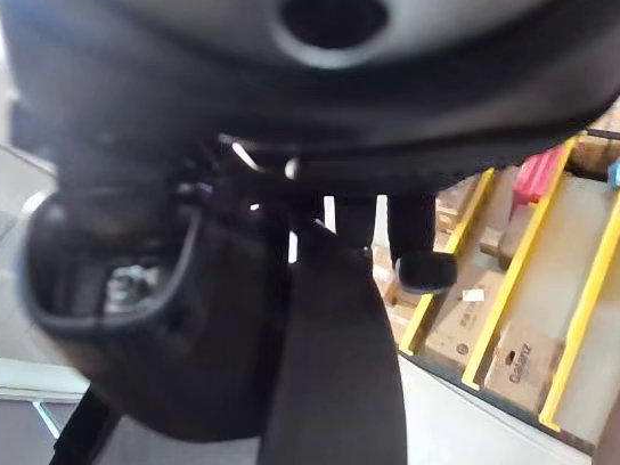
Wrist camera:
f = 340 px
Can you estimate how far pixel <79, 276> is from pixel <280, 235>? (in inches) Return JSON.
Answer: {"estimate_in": 1.5}
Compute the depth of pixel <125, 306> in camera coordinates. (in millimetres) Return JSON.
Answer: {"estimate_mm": 50}
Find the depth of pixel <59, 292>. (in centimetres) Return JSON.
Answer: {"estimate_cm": 5.1}
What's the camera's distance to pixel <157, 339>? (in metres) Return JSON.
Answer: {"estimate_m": 0.050}
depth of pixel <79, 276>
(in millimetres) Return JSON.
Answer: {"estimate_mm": 52}
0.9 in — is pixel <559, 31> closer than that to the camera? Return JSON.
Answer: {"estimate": false}
